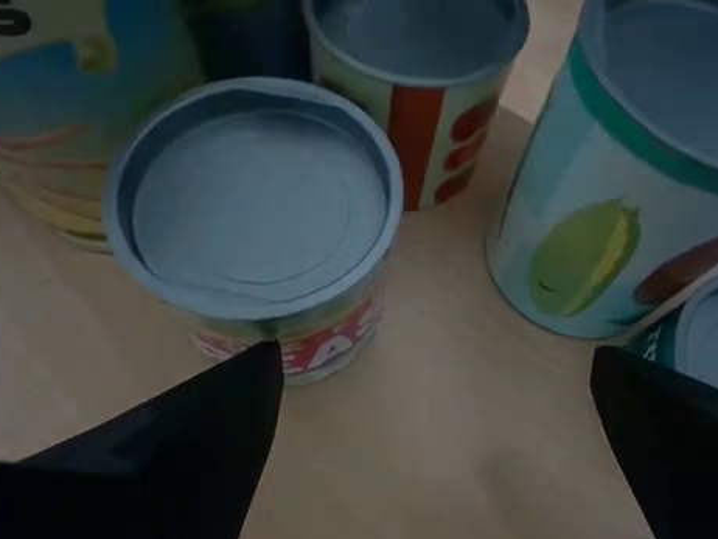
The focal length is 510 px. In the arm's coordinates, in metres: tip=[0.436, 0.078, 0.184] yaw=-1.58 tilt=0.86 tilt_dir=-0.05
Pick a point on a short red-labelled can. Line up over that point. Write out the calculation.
Short red-labelled can: at (257, 218)
Going straight down, the gripper lands at: (432, 418)
Gap right in the picture ≈ -0.042 m
Gap up in the picture ≈ 0.029 m
Picture right, in the arm's axes = (cos(yaw), sin(yaw)) = (cos(-1.58), sin(-1.58)) = (-0.009, -1.000)
Picture up, in the arm's axes = (-sin(yaw), cos(yaw)) = (1.000, -0.009)
Move = gap right × picture right + gap up × picture up = -0.042 × (-0.009, -1.000) + 0.029 × (1.000, -0.009) = (0.029, 0.042) m
Target = tip + move = (0.436, 0.078) + (0.029, 0.042) = (0.465, 0.120) m
Length of the move = √(0.029² + 0.042²) = 0.051 m
Lined up to begin with (within 0.02 m)? 0.051 ≥ 0.02, so no
